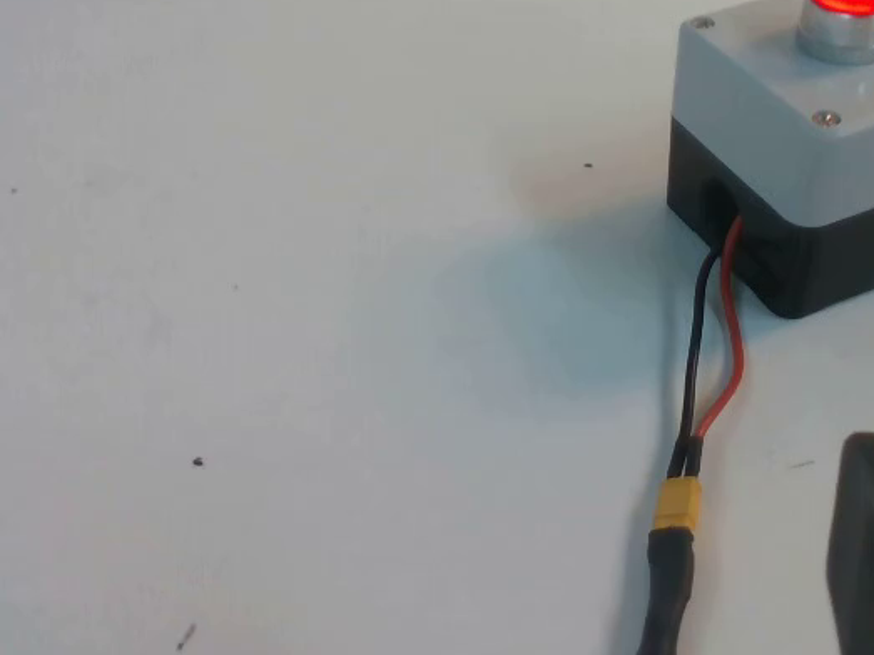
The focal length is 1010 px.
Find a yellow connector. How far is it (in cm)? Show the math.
Pixel: (677, 510)
Edge pixels: (658, 502), (700, 504)
Span in the image = √((700 - 658)² + (504 - 502)²) = 42 px
True span ≈ 1.0 cm
Depth = focal length · true span / span in the image = 1010 · 1.0 / 42 = 24.0 cm
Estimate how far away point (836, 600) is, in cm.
11.7
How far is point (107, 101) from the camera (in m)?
0.416
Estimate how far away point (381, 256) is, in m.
0.335
